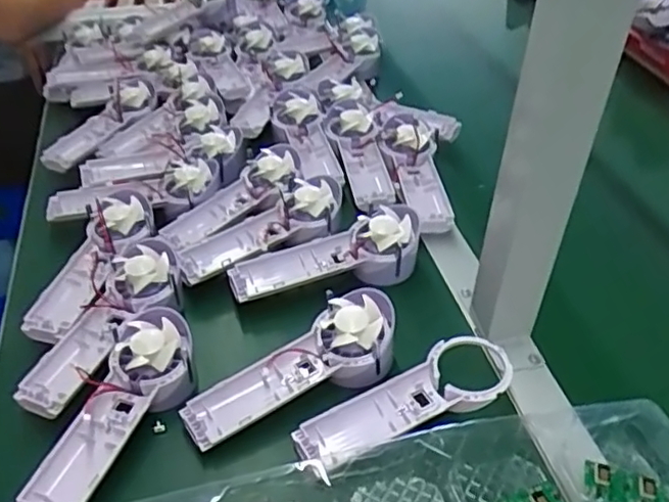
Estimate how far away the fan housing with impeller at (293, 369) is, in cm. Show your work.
Opposite edges: (179, 410), (396, 324)
Actual size ≈ 17.9 cm
Size in the image = √((396 - 179)² + (410 - 324)²) = 233 px
Focal length ≈ 640 px
Depth = focal length × actual size / size in the image = 640 × 17.9 / 233 = 49.2 cm
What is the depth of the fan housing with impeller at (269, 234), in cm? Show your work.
Opposite edges: (178, 258), (341, 195)
Actual size ≈ 16.5 cm
Size in the image = √((341 - 178)² + (258 - 195)²) = 175 px
Depth = focal length × actual size / size in the image = 640 × 16.5 / 175 = 60.3 cm
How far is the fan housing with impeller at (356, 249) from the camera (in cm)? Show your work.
Opposite edges: (227, 270), (418, 249)
Actual size ≈ 17.3 cm
Size in the image = √((418 - 227)² + (270 - 249)²) = 192 px
Depth = focal length × actual size / size in the image = 640 × 17.3 / 192 = 57.7 cm
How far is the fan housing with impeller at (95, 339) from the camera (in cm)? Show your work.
Opposite edges: (14, 400), (176, 256)
Actual size ≈ 17.5 cm
Size in the image = √((176 - 14)² + (400 - 256)²) = 217 px
Depth = focal length × actual size / size in the image = 640 × 17.5 / 217 = 51.6 cm
